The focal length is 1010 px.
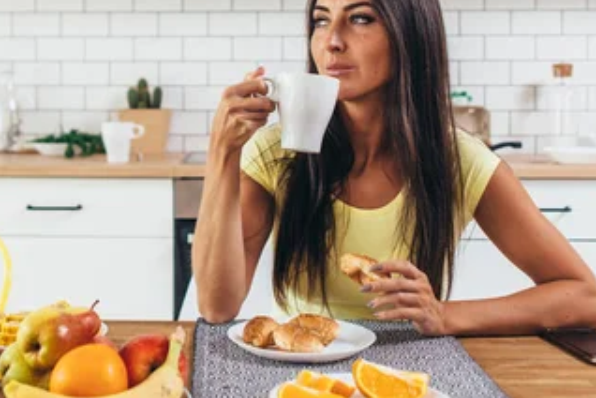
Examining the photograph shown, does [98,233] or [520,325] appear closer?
[520,325]

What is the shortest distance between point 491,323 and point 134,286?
1730 mm

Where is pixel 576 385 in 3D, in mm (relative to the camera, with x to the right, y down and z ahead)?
(352, 236, 1313)

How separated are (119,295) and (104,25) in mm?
1135

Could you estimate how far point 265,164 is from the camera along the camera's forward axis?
6.57 ft

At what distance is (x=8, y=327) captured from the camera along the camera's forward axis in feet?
4.67

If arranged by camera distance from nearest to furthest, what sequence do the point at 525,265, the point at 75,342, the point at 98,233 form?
the point at 75,342 → the point at 525,265 → the point at 98,233

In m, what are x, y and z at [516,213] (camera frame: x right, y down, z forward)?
(0.40, 0.03, 1.87)

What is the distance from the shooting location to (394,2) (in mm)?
1874

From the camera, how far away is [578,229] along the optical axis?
313cm

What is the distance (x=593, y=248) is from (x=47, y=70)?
2.04 m

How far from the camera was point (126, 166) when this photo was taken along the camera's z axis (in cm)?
310

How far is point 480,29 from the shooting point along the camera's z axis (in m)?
3.73

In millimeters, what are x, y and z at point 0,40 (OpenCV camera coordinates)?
(-1121, -597, 3731)

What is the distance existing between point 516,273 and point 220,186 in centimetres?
164

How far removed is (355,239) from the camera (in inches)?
76.2

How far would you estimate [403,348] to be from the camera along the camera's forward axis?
4.88 feet

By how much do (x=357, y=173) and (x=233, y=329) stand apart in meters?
0.61

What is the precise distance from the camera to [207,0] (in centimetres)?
373

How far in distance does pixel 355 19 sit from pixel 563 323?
2.20ft

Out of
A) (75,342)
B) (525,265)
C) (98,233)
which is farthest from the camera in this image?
(98,233)

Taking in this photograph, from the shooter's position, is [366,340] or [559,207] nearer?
[366,340]
